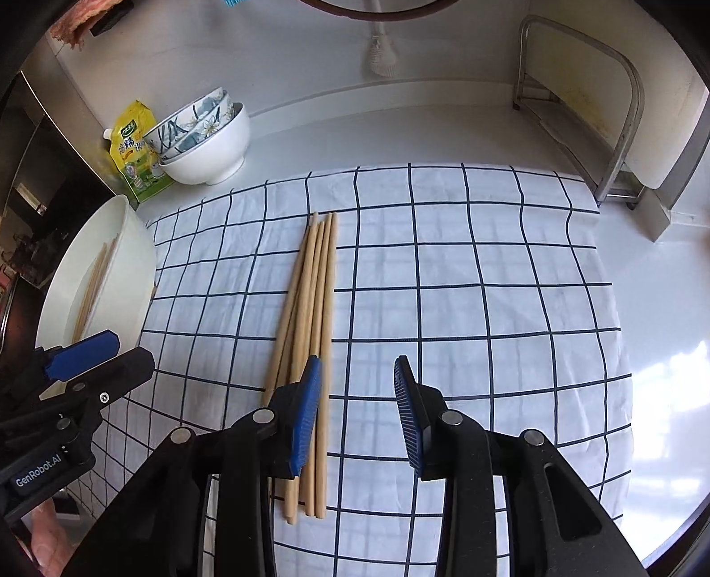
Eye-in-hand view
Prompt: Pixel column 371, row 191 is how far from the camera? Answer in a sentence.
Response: Pixel column 371, row 191 sits 22.8cm from the camera.

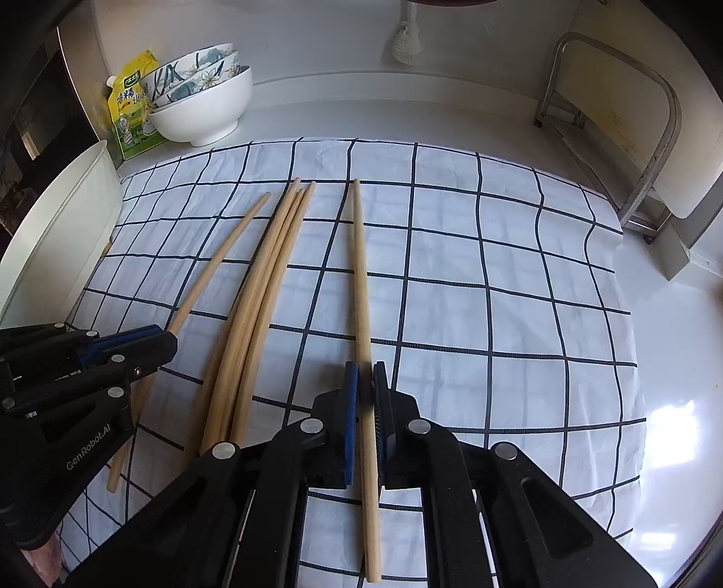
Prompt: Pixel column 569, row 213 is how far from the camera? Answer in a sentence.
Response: Pixel column 569, row 213 sits 15.2cm from the camera.

